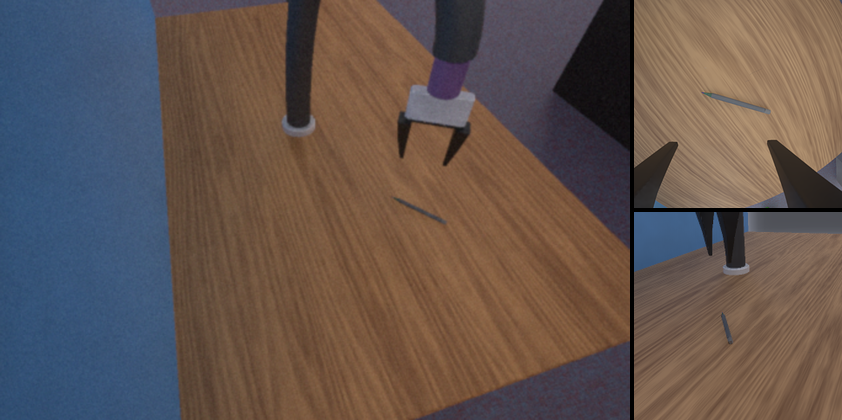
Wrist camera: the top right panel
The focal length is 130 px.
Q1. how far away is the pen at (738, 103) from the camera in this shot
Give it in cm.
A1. 22.1 cm.

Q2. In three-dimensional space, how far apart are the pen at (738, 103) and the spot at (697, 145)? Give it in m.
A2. 0.134 m.

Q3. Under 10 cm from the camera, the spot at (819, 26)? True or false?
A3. False.

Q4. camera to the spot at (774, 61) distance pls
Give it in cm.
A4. 21.1 cm.

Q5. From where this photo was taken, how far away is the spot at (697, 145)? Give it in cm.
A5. 25.5 cm.

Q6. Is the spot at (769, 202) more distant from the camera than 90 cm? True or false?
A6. True.

